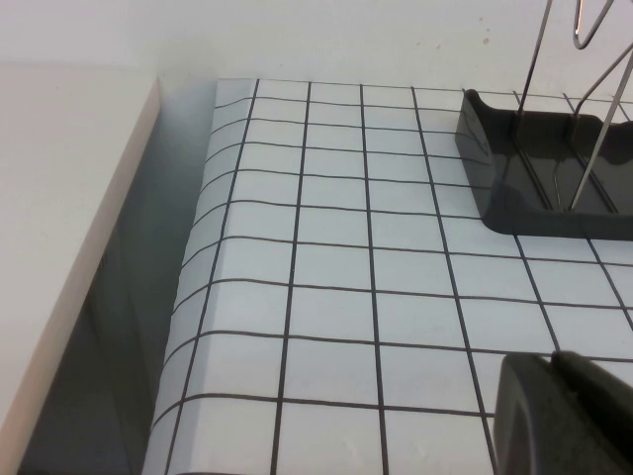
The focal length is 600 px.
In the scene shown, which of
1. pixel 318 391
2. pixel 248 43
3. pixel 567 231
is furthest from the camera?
pixel 248 43

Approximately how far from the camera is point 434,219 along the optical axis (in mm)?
428

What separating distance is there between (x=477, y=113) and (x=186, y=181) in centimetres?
31.4

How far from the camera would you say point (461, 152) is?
49.5 centimetres

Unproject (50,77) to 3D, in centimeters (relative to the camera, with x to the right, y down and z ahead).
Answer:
(-23.9, -15.4, 55.0)

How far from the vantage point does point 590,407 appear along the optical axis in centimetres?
9.0

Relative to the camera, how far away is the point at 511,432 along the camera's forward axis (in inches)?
4.05

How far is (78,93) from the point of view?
53.1 centimetres

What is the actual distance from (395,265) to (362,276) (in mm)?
25

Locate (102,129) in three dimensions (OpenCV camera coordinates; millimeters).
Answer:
(-170, -94, 487)

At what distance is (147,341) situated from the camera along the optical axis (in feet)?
2.653

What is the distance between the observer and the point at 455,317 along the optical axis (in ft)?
1.170

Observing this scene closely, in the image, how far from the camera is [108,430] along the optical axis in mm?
818

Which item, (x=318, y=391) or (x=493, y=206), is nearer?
(x=318, y=391)

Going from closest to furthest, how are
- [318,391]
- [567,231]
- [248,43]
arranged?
[318,391], [567,231], [248,43]

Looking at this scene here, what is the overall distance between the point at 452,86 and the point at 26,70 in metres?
0.404

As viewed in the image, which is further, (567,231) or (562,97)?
(562,97)

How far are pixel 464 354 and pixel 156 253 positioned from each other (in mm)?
470

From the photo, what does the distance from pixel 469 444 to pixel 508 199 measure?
0.176 meters

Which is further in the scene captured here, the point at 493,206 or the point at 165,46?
the point at 165,46

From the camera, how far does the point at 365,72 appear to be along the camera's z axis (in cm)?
58.1

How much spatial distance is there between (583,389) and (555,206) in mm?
405

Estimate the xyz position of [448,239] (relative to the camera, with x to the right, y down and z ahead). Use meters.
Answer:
(0.093, -0.004, 0.411)
